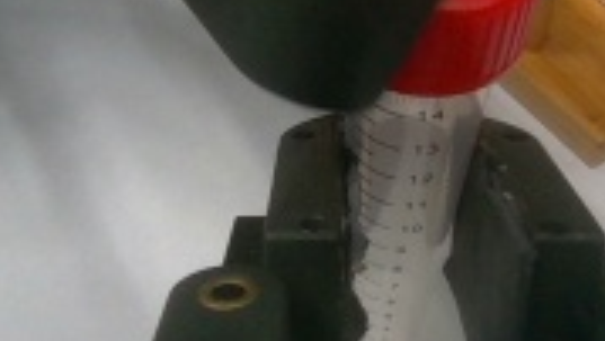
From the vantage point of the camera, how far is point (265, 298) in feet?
0.230

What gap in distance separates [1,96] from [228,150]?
0.093 meters

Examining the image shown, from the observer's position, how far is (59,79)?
10.99 inches

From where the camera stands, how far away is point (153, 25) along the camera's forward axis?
0.954 feet

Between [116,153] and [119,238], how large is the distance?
0.034m

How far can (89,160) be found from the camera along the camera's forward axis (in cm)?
25.7

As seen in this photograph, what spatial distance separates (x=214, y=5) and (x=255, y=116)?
0.191 m

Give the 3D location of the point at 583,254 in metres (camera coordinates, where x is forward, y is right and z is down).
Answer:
(0.073, 0.028, 0.008)

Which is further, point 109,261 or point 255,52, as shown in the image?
point 109,261

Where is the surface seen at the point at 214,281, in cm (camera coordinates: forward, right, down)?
(7.3, -0.9, 1.1)

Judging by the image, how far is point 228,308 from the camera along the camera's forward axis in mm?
69

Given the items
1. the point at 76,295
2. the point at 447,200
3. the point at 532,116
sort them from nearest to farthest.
the point at 447,200, the point at 76,295, the point at 532,116

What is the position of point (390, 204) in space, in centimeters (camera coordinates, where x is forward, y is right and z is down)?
(8.5, 1.0, 0.4)

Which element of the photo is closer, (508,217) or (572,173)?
(508,217)

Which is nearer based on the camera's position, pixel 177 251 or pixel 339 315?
pixel 339 315

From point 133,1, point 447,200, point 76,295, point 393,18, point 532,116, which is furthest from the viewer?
point 133,1

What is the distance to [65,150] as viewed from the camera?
260 millimetres

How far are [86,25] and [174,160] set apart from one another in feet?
0.267

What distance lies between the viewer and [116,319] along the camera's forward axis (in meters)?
0.222

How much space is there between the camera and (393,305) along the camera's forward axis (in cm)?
10.4

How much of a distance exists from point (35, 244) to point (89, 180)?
27 mm

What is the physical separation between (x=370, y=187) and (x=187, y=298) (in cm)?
2.5

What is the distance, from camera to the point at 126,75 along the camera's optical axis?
27.7cm
